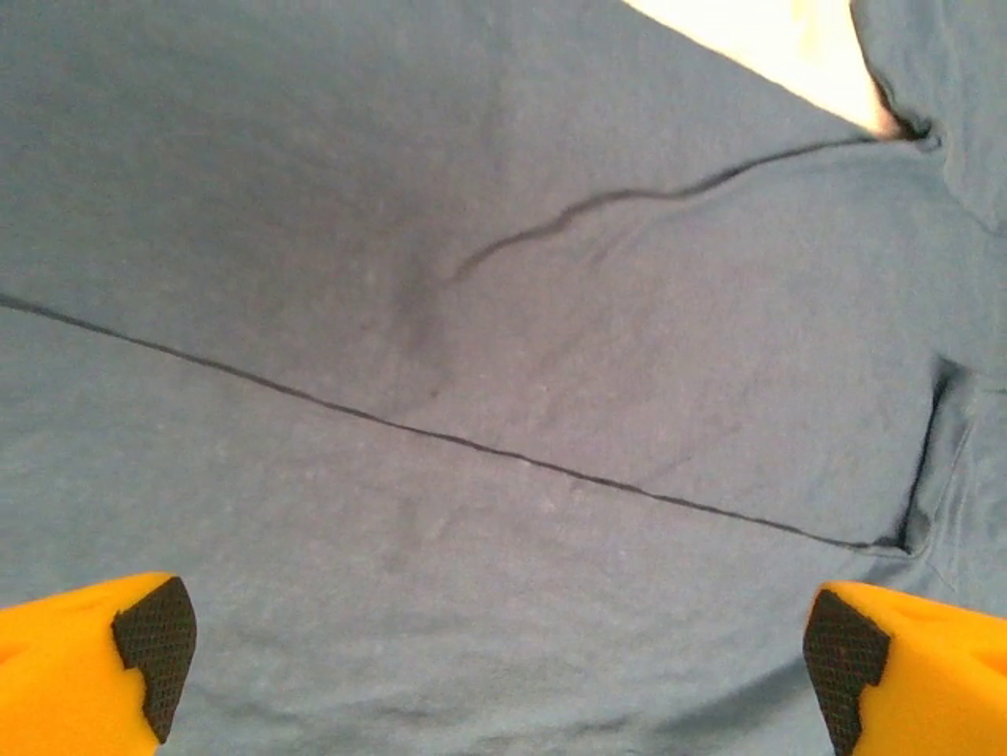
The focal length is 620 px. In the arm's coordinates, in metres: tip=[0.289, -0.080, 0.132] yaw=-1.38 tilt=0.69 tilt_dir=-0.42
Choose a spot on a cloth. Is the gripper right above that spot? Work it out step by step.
Cloth: at (472, 285)
Spot straight below the gripper: (341, 517)
Gap right in the image: about 0.044 m
Gap up in the image: about 0.081 m
Image right, in the arm's axes = (cos(yaw), sin(yaw)) = (cos(-1.38), sin(-1.38)) = (0.190, -0.982)
Image up, in the arm's axes = (-sin(yaw), cos(yaw)) = (0.982, 0.190)
Move = gap right * image right + gap up * image up = 0.044 * (0.190, -0.982) + 0.081 * (0.982, 0.190) = (0.088, -0.028) m
Target = tip + move = (0.289, -0.080) + (0.088, -0.028) = (0.377, -0.108) m
Distance to move = sqrt(0.088^2 + (-0.028)^2) = 0.092 m
Lined up (within 0.02 m)? 0.092 >= 0.02, so no
